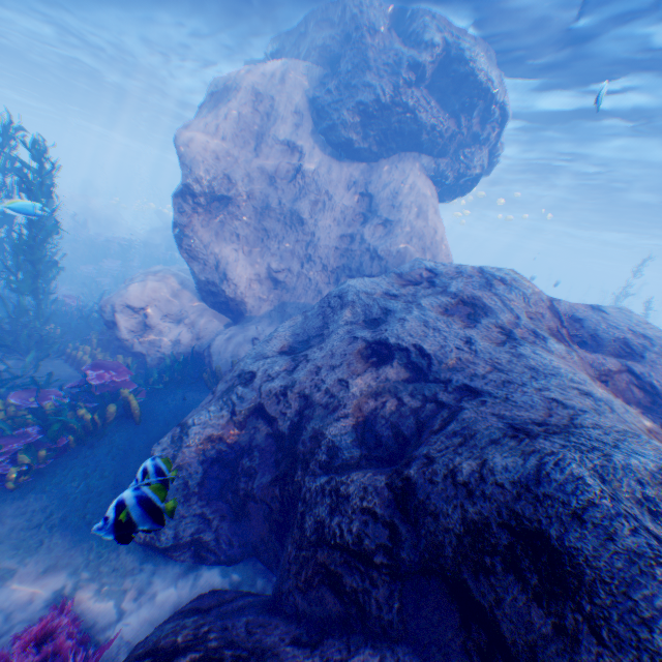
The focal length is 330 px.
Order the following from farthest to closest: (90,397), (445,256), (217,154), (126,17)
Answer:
(126,17) → (445,256) → (217,154) → (90,397)

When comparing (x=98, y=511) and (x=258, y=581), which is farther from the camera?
(x=98, y=511)

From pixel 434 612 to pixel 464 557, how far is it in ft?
2.20

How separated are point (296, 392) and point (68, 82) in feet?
117

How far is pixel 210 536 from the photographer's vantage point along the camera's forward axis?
185 inches

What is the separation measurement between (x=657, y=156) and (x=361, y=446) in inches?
859

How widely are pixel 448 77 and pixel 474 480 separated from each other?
38.8 feet

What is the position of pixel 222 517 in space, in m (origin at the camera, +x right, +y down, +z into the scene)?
(-1.59, 2.75, 4.88)

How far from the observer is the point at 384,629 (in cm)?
314

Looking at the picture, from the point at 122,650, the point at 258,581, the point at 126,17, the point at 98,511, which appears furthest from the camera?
the point at 126,17

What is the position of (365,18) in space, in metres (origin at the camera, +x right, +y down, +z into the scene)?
(1.05, -9.47, 10.02)

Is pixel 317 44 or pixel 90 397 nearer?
pixel 90 397

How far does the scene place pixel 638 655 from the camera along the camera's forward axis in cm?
196

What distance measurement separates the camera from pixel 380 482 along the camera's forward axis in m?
3.57

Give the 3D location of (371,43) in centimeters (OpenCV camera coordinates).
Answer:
(125, -875, 1009)

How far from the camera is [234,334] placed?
903cm

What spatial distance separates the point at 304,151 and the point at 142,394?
8545mm

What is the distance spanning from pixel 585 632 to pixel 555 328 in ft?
16.6

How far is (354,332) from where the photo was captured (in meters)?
6.48

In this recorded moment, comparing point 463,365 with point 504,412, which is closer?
point 504,412

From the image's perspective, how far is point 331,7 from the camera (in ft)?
35.7

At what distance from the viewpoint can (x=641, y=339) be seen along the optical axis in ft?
20.7

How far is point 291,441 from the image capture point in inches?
197
